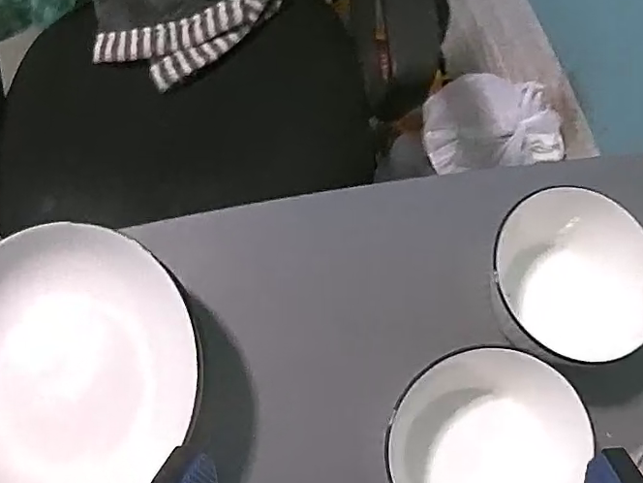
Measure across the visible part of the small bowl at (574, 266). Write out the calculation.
True size: about 10.8 cm
Edge pixels: (578, 187), (578, 362)
Size in pixels = 362 - 187 = 175 px
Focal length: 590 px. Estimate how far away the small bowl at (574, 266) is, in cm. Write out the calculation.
Depth = focal length * true size / size in pixels = 590 * 10.8 / 175 = 36.4 cm
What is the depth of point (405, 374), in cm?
34.8
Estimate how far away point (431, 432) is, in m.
0.334
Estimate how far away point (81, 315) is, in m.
0.315
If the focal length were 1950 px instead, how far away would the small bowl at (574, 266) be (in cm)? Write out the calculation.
Depth = focal length * true size / size in pixels = 1950 * 10.8 / 175 = 120.3 cm
